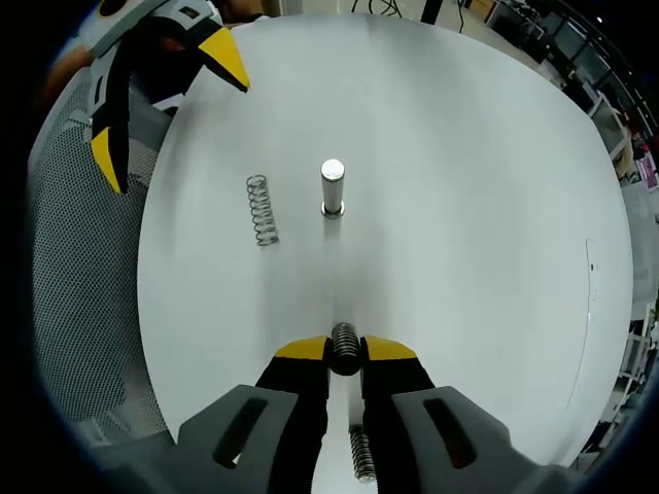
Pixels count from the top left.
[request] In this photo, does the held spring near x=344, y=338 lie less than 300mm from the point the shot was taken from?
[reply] Yes
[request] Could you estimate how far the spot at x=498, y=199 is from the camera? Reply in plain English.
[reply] The spot at x=498, y=199 is at a depth of 163mm.
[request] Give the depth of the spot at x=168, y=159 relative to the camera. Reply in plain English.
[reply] In camera coordinates, the spot at x=168, y=159 has a depth of 166mm.
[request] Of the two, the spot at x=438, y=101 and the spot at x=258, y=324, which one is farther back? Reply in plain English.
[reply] Measured from the camera, the farther of the spot at x=438, y=101 and the spot at x=258, y=324 is the spot at x=438, y=101.
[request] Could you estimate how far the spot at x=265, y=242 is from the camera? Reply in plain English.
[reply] The spot at x=265, y=242 appears at a camera distance of 151mm.
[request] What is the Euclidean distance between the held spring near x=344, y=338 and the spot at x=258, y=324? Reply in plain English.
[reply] The held spring near x=344, y=338 and the spot at x=258, y=324 sit about 63mm from each other.
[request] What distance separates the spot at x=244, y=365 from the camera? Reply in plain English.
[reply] The spot at x=244, y=365 appears at a camera distance of 133mm.
